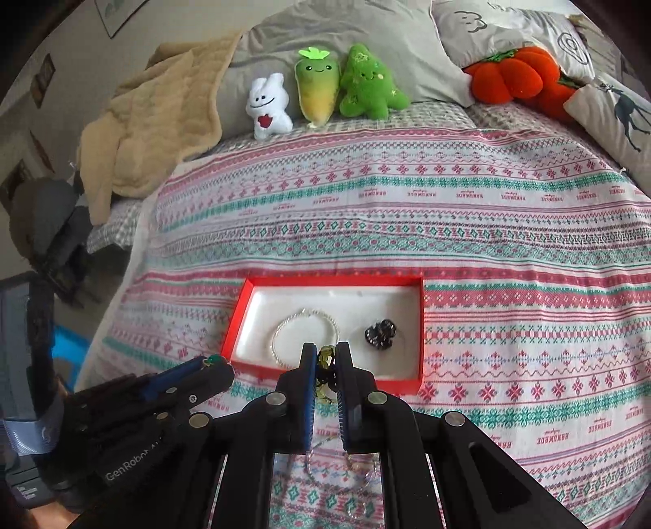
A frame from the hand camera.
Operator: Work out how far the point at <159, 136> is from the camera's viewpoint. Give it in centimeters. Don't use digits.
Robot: sixty-one centimetres
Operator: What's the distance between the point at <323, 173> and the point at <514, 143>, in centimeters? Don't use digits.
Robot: thirty-four centimetres
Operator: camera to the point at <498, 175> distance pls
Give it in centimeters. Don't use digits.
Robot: twenty-eight centimetres
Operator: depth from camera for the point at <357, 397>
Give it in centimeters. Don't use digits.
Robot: eight centimetres
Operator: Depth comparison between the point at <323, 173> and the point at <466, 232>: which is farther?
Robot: the point at <323, 173>
